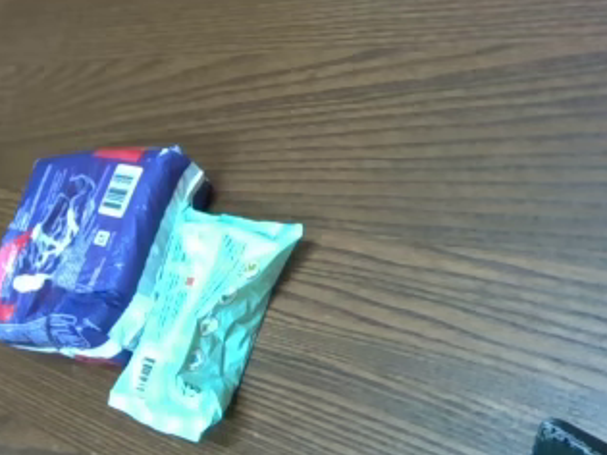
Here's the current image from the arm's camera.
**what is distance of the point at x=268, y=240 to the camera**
13.3 inches.

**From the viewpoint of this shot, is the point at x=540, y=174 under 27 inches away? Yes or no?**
Yes.

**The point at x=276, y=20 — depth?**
17.2 inches.

